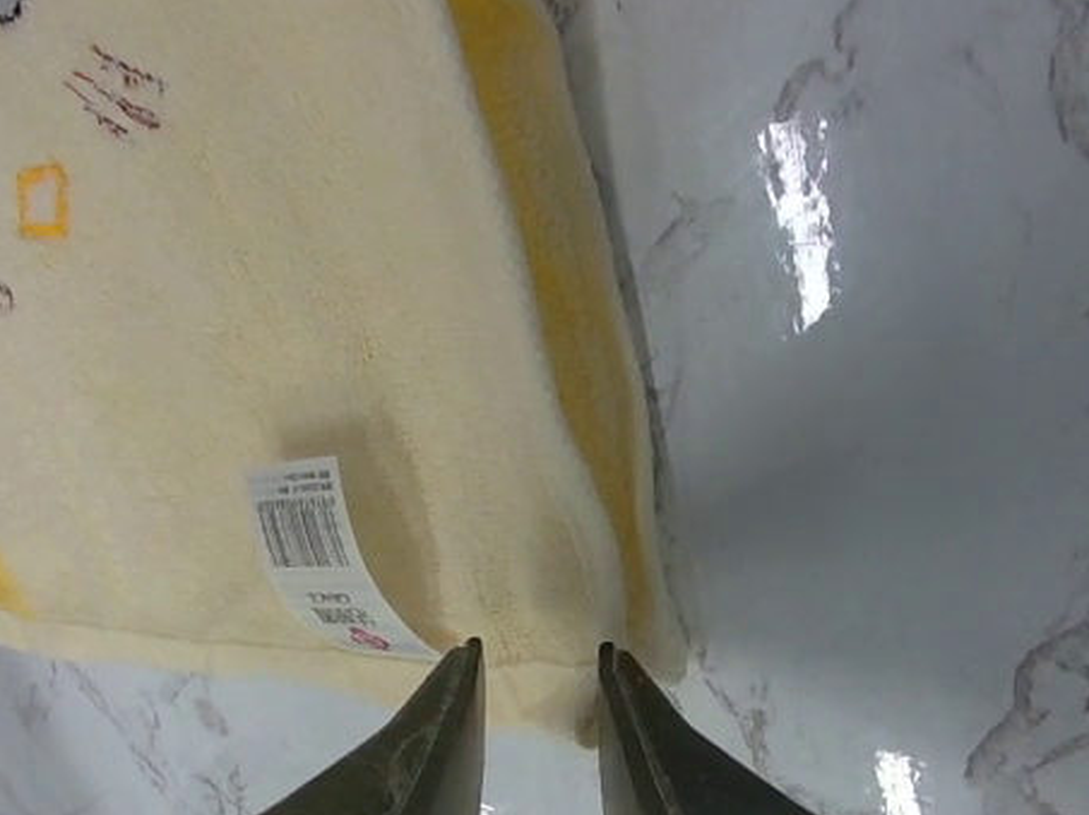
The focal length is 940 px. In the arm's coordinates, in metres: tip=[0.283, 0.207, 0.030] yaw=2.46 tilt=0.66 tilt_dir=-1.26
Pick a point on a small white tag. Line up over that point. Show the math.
Small white tag: at (306, 539)
Where the gripper would land: (573, 633)
Error right in the picture ≈ -0.050 m
Error up in the picture ≈ 0.007 m
Picture right, in the arm's axes = (cos(yaw), sin(yaw)) = (cos(2.46), sin(2.46)) = (-0.777, 0.630)
Picture up, in the arm's axes = (-sin(yaw), cos(yaw)) = (-0.630, -0.777)
Move = error right × picture right + error up × picture up = -0.050 × (-0.777, 0.630) + 0.007 × (-0.630, -0.777) = (0.034, -0.037) m
Goal = tip + move = (0.283, 0.207) + (0.034, -0.037) = (0.317, 0.170) m
Distance to move = √(0.034² + (-0.037)²) = 0.050 m
Lined up before the move (within 0.02 m)? 0.050 ≥ 0.02, so no
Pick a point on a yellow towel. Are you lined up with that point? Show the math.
Yellow towel: at (152, 231)
Where the gripper would land: (573, 633)
Error right in the picture ≈ -0.087 m
Error up in the picture ≈ 0.057 m
Picture right, in the arm's axes = (cos(yaw), sin(yaw)) = (cos(2.46), sin(2.46)) = (-0.777, 0.630)
Picture up, in the arm's axes = (-sin(yaw), cos(yaw)) = (-0.630, -0.777)
Move = error right × picture right + error up × picture up = -0.087 × (-0.777, 0.630) + 0.057 × (-0.630, -0.777) = (0.032, -0.099) m
Goal = tip + move = (0.283, 0.207) + (0.032, -0.099) = (0.315, 0.108) m
Distance to move = √(0.032² + (-0.099)²) = 0.104 m
Lined up (within 0.02 m)? 0.104 ≥ 0.02, so no
